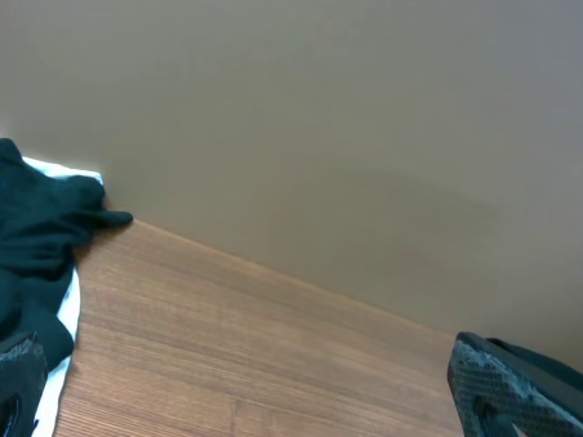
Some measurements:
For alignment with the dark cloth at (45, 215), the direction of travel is left.
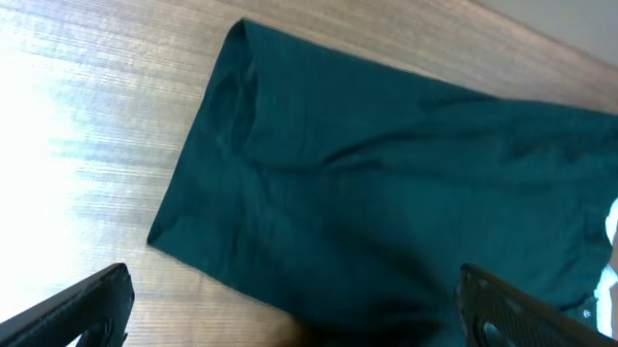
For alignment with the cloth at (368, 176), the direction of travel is right.
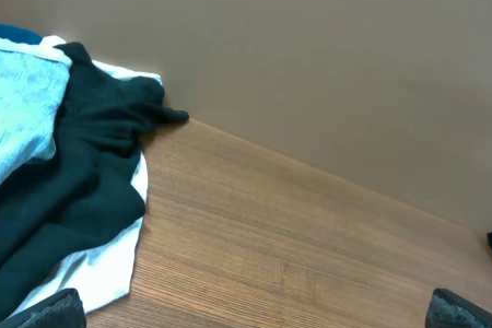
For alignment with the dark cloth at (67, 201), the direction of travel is left.
